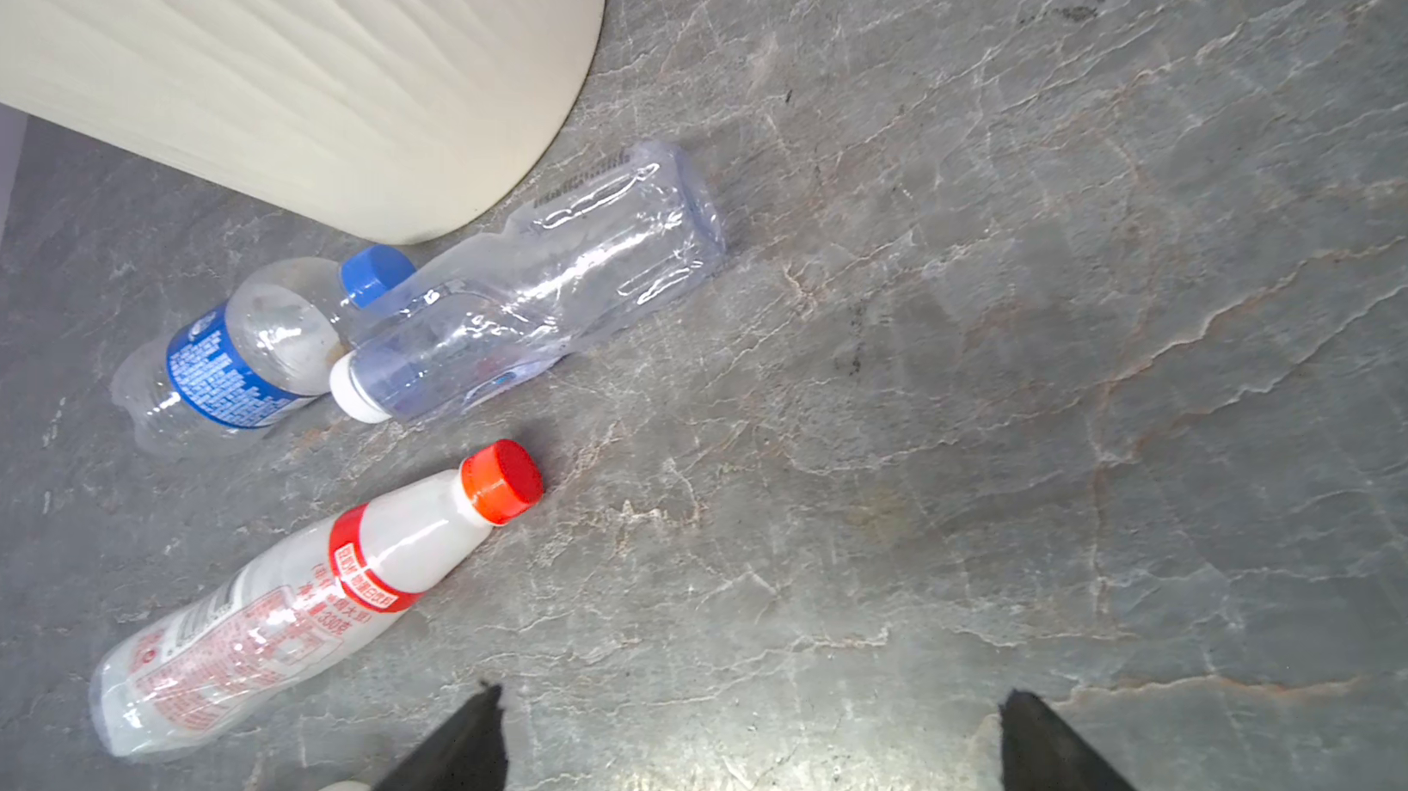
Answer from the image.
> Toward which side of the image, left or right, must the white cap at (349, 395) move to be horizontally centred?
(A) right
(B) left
(A) right
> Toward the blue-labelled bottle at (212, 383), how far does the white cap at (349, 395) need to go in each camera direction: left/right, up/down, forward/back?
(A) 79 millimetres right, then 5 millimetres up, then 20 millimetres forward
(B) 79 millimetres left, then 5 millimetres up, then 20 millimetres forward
(B) 79 millimetres left, then 5 millimetres up, then 20 millimetres forward
